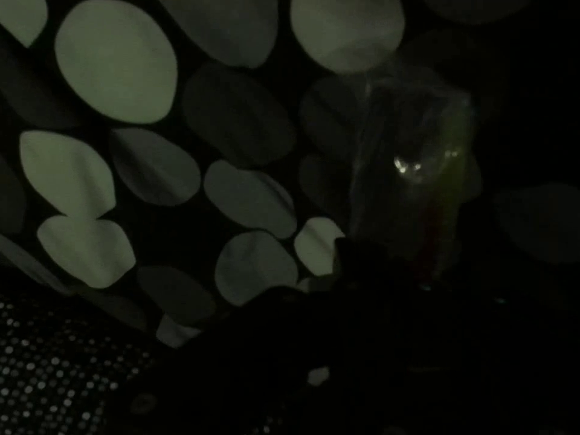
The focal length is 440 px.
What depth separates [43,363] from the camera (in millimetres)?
285

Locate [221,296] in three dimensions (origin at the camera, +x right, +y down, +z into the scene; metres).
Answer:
(-0.043, 0.050, 0.277)

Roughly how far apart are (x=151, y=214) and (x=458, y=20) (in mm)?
178

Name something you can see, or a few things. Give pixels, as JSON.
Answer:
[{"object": "clear plastic packet", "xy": [405, 180]}]

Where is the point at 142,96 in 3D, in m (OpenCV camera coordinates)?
(-0.070, -0.057, 0.210)

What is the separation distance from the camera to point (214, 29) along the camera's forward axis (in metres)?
0.18

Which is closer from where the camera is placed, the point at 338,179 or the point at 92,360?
the point at 338,179

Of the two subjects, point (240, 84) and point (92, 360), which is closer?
point (240, 84)

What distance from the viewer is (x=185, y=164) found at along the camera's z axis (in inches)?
8.91

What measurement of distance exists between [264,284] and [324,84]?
0.426 ft

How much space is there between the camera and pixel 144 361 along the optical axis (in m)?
0.30

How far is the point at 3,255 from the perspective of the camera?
0.961 ft

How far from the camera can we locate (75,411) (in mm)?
282

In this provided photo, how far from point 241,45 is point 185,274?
146 mm

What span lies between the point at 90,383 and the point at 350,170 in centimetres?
22.1

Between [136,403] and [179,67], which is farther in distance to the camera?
[179,67]

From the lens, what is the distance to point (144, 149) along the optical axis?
0.733ft

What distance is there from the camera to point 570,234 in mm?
188
